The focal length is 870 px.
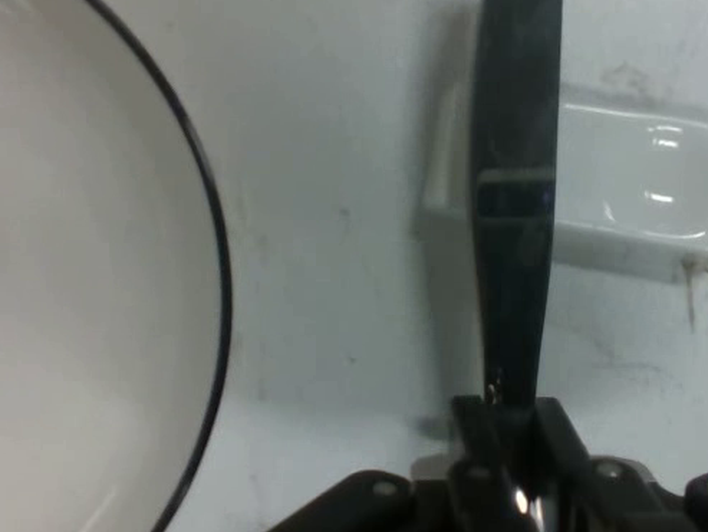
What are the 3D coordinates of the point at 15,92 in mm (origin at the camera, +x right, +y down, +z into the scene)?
(-86, -44, 225)

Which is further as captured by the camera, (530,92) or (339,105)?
(339,105)

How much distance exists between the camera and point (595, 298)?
22.7 centimetres

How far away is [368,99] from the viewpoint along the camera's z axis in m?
0.227

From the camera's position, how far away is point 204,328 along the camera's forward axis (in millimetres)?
225

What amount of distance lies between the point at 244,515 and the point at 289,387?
36 millimetres

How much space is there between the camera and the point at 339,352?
0.747ft

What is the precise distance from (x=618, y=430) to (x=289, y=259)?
97 millimetres

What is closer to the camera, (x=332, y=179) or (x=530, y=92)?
(x=530, y=92)

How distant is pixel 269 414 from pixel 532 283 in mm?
88

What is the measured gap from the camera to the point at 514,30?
164 mm

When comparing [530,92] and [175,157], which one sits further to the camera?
[175,157]

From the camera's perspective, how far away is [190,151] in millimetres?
225

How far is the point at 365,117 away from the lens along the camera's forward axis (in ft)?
0.745

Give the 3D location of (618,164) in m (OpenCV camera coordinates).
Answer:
(0.064, -0.025, 0.211)

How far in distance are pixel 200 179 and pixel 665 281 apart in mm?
124

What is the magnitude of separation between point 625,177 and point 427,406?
0.251 feet

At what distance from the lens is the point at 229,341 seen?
8.86 inches

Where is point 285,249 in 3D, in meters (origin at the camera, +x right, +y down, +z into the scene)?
(-0.018, -0.004, 0.228)

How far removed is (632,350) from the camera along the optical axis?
0.744ft

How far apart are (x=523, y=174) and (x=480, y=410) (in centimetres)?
4.7
